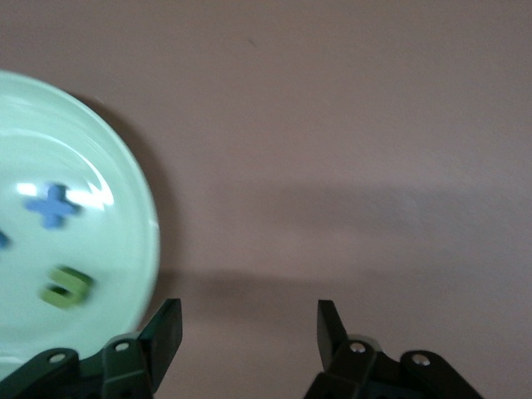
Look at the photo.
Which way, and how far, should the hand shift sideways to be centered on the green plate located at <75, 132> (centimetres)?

left by 11.2cm

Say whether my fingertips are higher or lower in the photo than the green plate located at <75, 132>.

lower

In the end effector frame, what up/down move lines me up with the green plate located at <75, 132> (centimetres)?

up by 10.3cm

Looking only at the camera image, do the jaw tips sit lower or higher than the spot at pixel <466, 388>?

higher

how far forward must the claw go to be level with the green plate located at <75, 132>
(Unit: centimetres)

4.7cm

